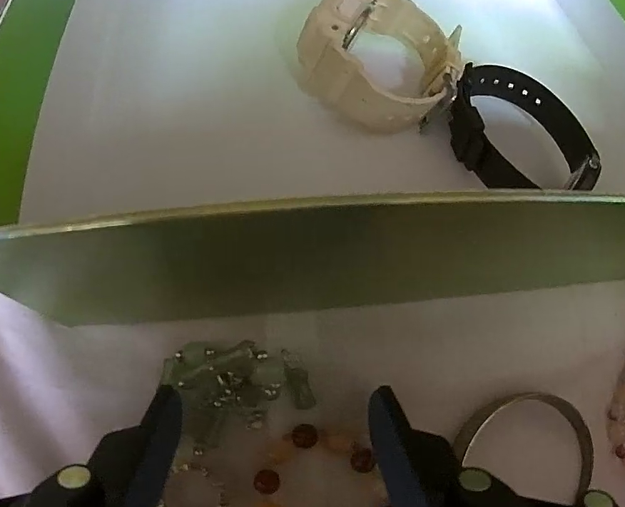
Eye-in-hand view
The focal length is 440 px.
From where the picture was taken, the spot at pixel (34, 469) is about 10.7 cm away.
The extra depth of the spot at pixel (613, 130) over the spot at pixel (9, 148) is 9.1 cm.
Looking through the camera, the spot at pixel (456, 431) is about 12.7 cm away.
The distance between the lens and the spot at pixel (607, 73) is 20.1 cm.
From the viewpoint of this photo, the spot at pixel (160, 422) is 9.1 cm away.
The camera's distance to the spot at pixel (63, 315) comes out to 11.4 cm.
